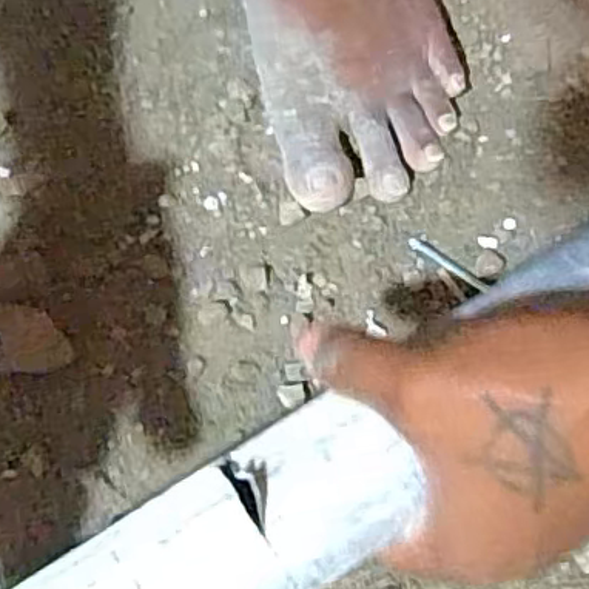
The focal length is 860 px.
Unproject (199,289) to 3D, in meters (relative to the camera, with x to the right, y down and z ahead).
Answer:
(-0.040, -0.003, 0.381)

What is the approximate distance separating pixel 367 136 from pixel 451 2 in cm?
11.3

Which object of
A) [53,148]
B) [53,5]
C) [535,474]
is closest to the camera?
[535,474]

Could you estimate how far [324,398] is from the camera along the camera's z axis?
266 millimetres

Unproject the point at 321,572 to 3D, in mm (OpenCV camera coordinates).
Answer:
(9, 82, 256)

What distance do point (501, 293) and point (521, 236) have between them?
0.360 feet

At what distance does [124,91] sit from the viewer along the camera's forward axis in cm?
44.3

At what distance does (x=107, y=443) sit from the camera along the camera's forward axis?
0.35 metres

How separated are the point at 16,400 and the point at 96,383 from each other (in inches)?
1.22

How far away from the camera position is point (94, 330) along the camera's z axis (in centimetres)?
37.5

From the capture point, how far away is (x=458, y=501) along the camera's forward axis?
230mm

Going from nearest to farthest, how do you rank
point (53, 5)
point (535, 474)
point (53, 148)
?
point (535, 474) < point (53, 148) < point (53, 5)

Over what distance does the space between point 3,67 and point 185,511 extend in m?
0.29

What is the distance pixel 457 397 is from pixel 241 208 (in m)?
0.20

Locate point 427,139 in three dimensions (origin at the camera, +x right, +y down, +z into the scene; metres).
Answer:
(0.063, -0.073, 0.395)

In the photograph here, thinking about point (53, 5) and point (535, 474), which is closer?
point (535, 474)

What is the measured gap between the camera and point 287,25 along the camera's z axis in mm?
395

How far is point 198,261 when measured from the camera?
388 millimetres

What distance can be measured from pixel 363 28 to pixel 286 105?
0.05 metres

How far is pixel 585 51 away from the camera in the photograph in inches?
16.83

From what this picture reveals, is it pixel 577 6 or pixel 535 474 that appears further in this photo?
pixel 577 6

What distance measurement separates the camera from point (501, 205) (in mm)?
386
